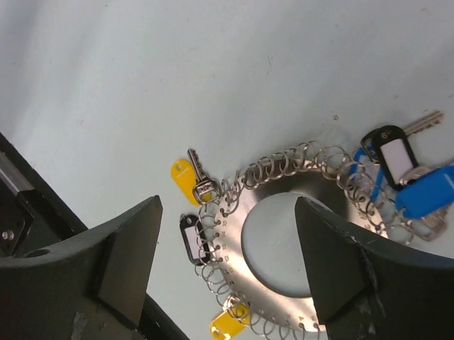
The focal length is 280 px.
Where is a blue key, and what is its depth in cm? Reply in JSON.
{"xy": [430, 193], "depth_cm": 18.5}
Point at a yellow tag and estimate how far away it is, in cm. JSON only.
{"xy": [224, 327], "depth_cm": 25.7}
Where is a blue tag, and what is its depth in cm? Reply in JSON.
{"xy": [374, 170], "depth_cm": 20.2}
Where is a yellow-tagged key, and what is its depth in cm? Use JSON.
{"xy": [181, 173], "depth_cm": 26.2}
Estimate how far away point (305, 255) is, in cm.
13.1
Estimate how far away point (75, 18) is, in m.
0.302
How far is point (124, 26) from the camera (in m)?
0.278
